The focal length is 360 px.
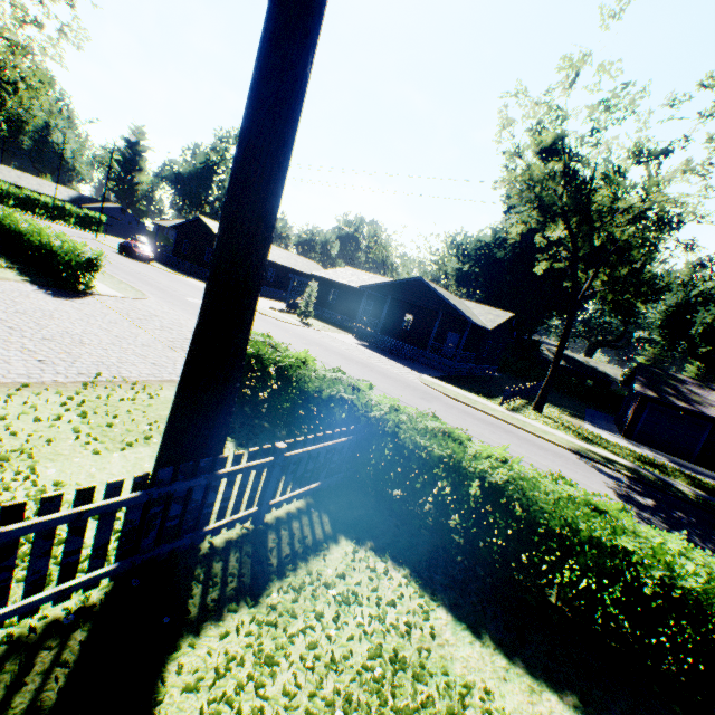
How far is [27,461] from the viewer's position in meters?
4.99

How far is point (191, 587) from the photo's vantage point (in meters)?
3.92

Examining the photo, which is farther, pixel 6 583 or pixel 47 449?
pixel 47 449

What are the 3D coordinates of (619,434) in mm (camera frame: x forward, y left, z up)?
(27062, -19832, -5793)

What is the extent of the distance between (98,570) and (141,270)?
3185 cm

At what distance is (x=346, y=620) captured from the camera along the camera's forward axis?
4.14 metres

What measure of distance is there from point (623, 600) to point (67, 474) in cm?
783

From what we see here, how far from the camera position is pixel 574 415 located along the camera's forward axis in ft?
96.9

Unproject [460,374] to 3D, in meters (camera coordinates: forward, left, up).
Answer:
(30.44, -8.80, -1.47)

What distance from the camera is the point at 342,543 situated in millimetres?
5445

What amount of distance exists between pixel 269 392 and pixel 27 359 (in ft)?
17.7

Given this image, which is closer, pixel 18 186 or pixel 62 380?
pixel 62 380

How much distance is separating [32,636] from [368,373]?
1593 centimetres

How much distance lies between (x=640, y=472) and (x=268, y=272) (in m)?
42.2

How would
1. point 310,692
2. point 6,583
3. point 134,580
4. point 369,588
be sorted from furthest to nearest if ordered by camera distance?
point 369,588
point 134,580
point 310,692
point 6,583

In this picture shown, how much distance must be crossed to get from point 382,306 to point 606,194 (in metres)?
20.5

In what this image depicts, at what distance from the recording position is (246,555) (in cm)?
463

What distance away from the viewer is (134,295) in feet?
60.1

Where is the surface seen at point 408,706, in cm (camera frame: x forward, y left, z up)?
(342, -49, -334)

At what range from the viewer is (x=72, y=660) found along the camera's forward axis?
2990 millimetres

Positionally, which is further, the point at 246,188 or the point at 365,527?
the point at 365,527

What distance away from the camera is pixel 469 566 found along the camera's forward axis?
5.88 meters

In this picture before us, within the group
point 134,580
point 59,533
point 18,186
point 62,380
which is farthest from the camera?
point 18,186
